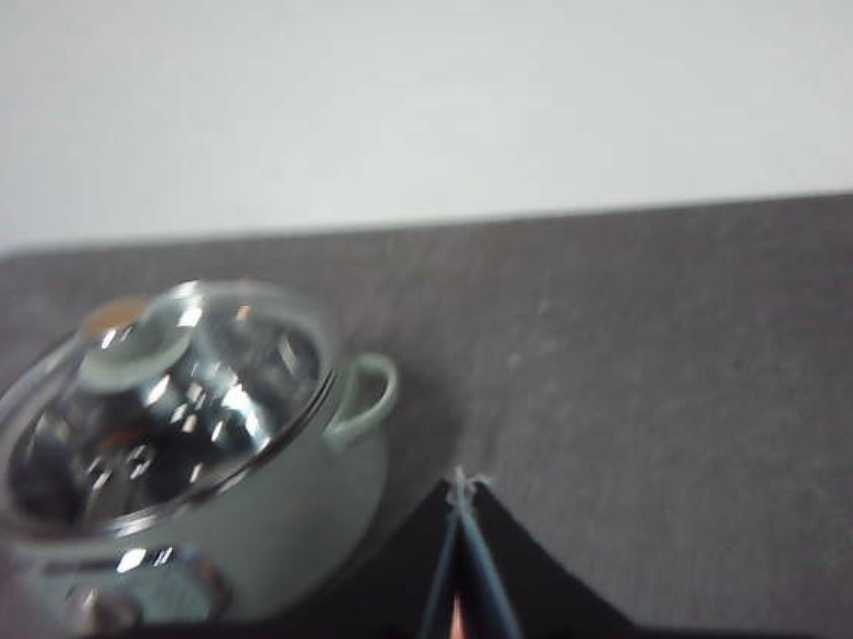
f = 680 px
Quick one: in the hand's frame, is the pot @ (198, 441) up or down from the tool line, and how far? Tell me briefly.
Move 17.7 centimeters down.
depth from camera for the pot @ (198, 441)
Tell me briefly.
52.9 centimeters from the camera.
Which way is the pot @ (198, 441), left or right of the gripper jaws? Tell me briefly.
Should be left.
